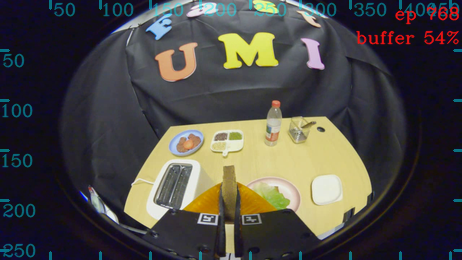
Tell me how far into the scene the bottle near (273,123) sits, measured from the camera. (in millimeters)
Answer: about 451mm
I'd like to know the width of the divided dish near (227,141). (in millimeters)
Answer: about 162mm
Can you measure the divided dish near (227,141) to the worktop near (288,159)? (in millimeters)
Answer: about 304mm
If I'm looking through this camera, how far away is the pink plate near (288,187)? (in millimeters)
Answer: about 323mm
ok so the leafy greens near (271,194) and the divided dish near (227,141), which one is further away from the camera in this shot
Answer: the divided dish
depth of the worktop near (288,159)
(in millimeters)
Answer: about 453mm
